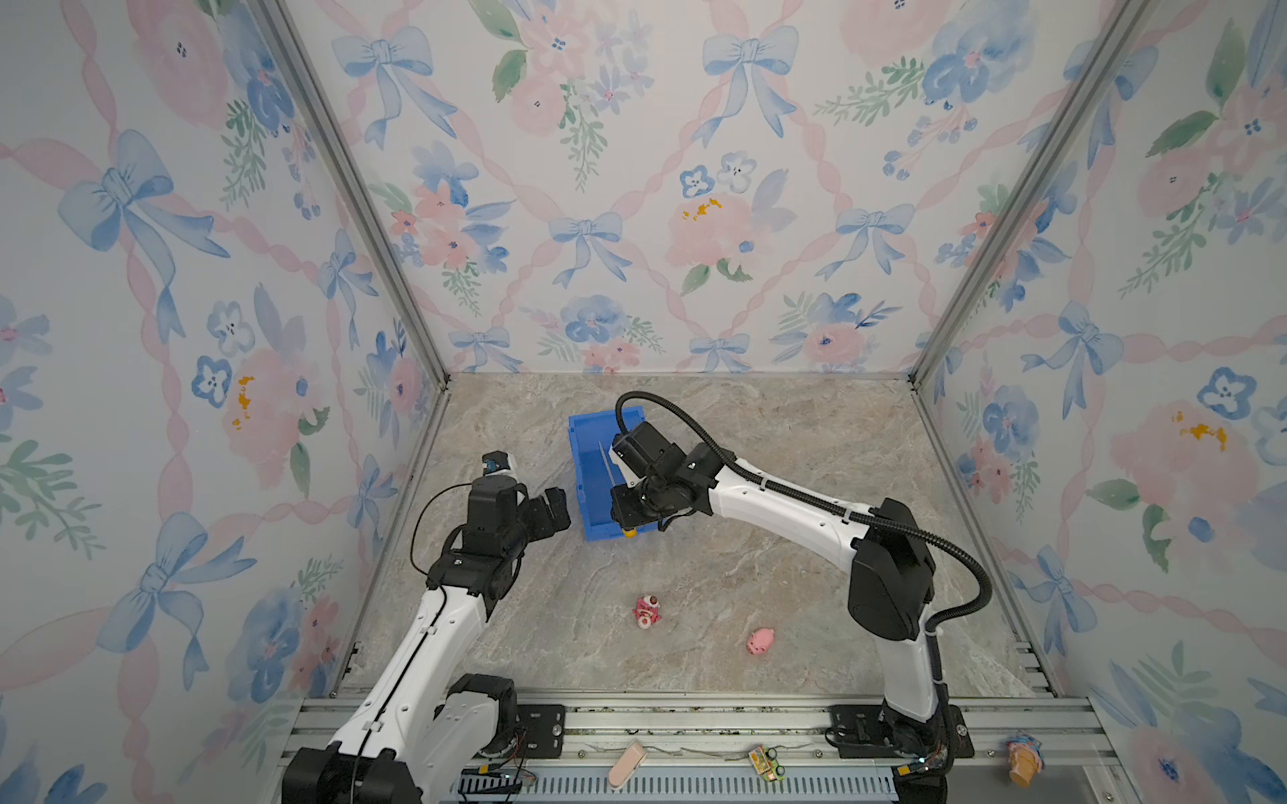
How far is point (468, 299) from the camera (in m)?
1.093
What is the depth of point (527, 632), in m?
0.852
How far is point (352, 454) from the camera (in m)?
0.900
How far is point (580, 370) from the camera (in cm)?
124.9
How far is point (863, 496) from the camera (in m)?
1.019
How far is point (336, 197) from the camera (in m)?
0.870
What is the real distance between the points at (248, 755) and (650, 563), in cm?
62.7
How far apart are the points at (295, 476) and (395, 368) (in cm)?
37.6
